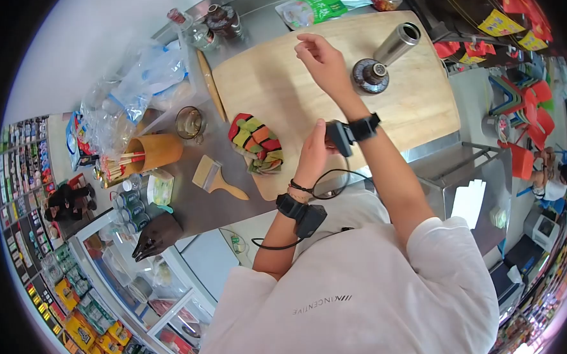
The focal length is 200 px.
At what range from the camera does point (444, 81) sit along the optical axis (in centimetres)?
49.6

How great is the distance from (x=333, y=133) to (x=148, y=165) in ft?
2.302

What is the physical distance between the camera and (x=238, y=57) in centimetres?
56.7

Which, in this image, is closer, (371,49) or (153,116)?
(371,49)

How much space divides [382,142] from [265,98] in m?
0.405

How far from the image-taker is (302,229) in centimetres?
36.6

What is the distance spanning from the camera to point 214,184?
67.2 cm

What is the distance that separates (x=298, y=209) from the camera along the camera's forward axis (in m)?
0.363

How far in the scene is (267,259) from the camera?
386 mm

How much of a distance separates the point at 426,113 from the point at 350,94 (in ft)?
1.496

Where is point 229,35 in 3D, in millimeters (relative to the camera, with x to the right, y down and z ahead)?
(-194, -484, 526)

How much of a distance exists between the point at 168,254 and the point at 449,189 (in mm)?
1754

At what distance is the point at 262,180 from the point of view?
637 millimetres

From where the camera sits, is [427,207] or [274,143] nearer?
[427,207]

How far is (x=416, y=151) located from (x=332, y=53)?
527mm

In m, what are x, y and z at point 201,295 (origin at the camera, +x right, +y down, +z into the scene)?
(-0.548, 0.750, 1.021)

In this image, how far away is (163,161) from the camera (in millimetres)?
647

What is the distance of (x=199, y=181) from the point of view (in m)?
0.691

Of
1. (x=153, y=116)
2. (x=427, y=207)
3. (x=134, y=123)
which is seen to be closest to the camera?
(x=427, y=207)

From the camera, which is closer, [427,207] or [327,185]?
[427,207]

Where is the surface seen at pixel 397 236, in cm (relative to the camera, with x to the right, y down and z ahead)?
(20.4, 10.7, 29.9)

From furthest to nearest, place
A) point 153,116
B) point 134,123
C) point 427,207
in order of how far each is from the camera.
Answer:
1. point 153,116
2. point 134,123
3. point 427,207

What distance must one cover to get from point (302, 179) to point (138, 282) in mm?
1846
